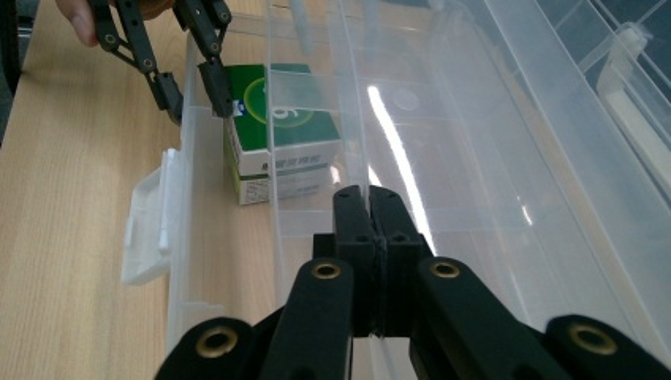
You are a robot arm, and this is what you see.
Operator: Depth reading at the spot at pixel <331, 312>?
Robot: 5.8 cm.
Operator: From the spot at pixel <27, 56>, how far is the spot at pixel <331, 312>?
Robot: 41.8 cm.
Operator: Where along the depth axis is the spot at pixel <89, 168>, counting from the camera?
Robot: 28.2 cm.
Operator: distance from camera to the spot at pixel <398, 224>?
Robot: 8.6 cm.
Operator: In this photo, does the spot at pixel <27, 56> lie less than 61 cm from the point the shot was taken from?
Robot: Yep.
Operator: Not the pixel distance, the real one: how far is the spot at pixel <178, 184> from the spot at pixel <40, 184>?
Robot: 15.3 cm.
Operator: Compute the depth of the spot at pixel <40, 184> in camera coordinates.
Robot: 26.5 cm.
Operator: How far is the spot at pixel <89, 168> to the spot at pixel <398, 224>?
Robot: 29.4 cm.
